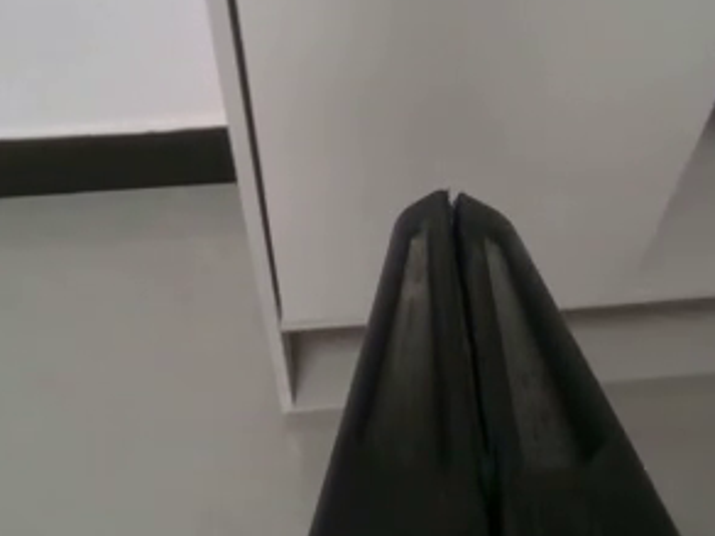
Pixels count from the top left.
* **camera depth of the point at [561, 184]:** 0.405m.
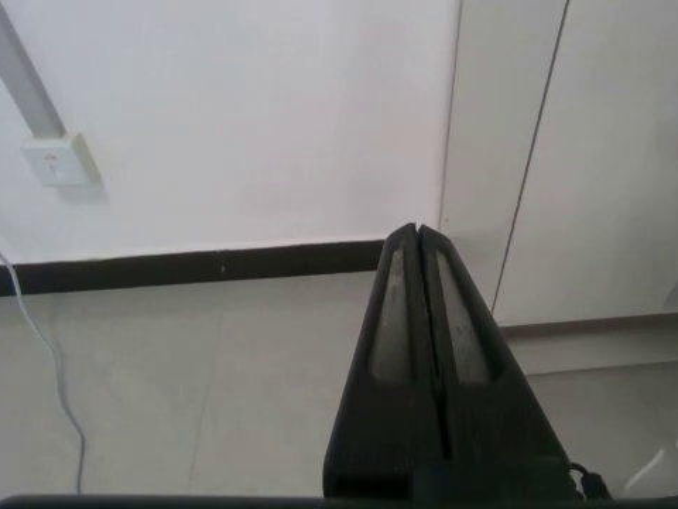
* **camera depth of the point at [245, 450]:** 0.577m.
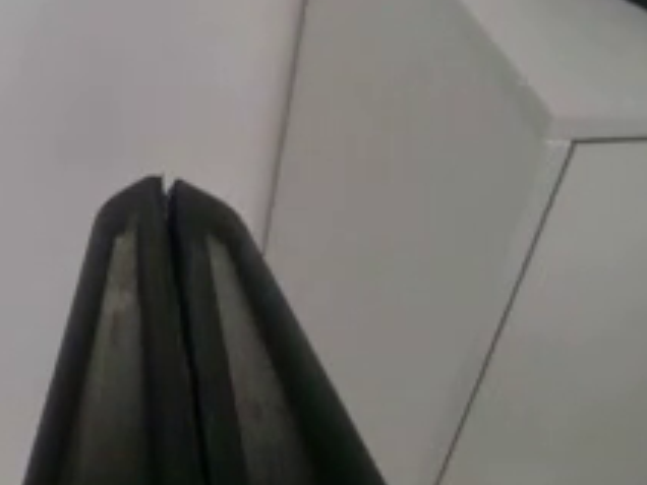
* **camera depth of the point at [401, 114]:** 0.431m.
